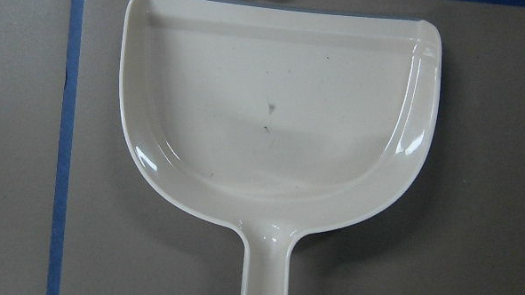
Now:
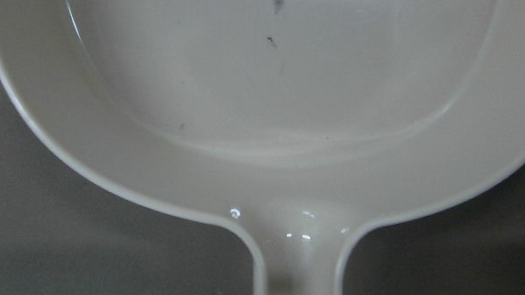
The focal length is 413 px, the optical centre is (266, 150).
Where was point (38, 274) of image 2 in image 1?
[109, 274]
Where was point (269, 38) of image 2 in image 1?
[265, 127]
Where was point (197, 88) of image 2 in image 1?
[223, 154]
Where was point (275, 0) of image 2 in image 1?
[270, 106]
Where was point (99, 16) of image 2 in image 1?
[168, 111]
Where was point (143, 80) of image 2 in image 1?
[191, 148]
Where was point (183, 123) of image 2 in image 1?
[213, 175]
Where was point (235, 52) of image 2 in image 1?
[247, 134]
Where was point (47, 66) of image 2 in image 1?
[139, 138]
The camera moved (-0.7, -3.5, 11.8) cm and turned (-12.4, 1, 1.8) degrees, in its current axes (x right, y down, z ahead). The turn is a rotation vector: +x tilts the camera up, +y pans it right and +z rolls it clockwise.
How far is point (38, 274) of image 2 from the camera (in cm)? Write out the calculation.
In image 1: (109, 274)
Lens distortion: small
With the camera's turn undone = (109, 274) rotated by (12.4, -1, -1.8) degrees = (110, 186)
Disparity in y = 186 - 274 = -88 px
Pixels from centre = 186 - 150 = 36 px
Depth = (focal length * move down - pixels from centre * move ahead) / disparity = (413 * (-3.5) - 36 * 11.8) / (-88) = (-1445.5 - 424.8) / (-88) = -1870.3 / (-88) = 21.3 cm
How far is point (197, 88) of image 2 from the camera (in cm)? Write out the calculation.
In image 1: (223, 154)
Lens distortion: small
With the camera's turn undone = (223, 154) rotated by (12.4, -1, -1.8) degrees = (213, 65)
Disparity in y = 65 - 88 = -23 px
Pixels from centre = 65 - 150 = -85 px
Depth = (focal length * move down - pixels from centre * move ahead) / disparity = (413 * (-3.5) - (-85) * 11.8) / (-23) = (-1445.5 - (-1003)) / (-23) = -442.5 / (-23) = 19.2 cm
